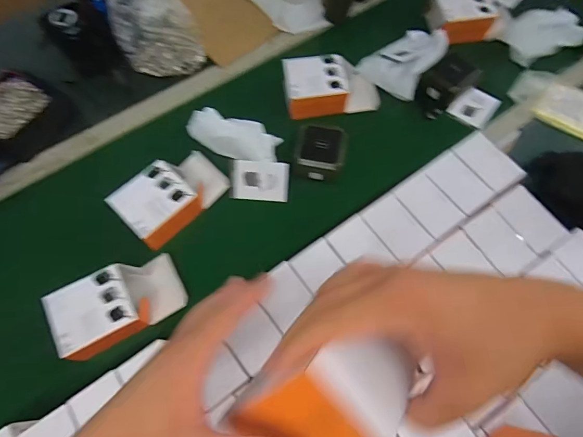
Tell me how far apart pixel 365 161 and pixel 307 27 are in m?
0.331

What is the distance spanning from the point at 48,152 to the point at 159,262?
34.1 centimetres

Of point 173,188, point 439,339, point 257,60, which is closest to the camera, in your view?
point 439,339

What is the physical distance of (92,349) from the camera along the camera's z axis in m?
0.568

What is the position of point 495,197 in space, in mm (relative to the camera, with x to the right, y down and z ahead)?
(310, -31, 590)

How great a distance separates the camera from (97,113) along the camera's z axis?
785 millimetres

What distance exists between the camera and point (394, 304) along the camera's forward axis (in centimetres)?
22.3

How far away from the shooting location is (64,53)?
2.808 ft

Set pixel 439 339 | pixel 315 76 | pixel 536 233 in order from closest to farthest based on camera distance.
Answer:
pixel 439 339 → pixel 536 233 → pixel 315 76

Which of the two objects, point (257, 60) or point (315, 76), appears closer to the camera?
point (315, 76)

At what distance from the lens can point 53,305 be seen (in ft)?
1.876

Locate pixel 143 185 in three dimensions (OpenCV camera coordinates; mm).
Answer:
(-248, -55, 655)

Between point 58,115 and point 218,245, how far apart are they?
1.311 feet

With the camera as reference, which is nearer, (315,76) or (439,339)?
(439,339)

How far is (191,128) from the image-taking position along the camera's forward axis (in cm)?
71.4

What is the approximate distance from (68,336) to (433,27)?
2.954ft

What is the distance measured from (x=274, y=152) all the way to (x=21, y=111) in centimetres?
45.7

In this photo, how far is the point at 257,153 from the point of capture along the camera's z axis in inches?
27.45

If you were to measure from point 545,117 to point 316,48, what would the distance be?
1.608 ft

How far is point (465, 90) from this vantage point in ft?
2.627

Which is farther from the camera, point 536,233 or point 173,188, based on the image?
point 173,188

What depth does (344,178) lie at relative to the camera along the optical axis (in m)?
0.838

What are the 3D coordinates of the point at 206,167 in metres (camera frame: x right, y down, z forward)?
(-0.156, -0.093, 0.714)
